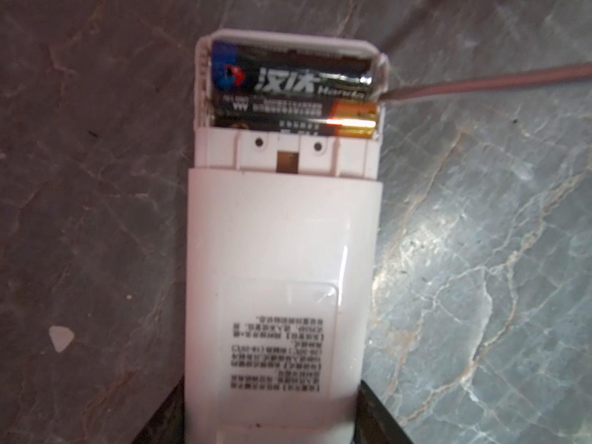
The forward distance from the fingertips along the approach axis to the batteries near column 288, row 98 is 0.020 meters.
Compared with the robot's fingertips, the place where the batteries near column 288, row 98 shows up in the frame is higher.
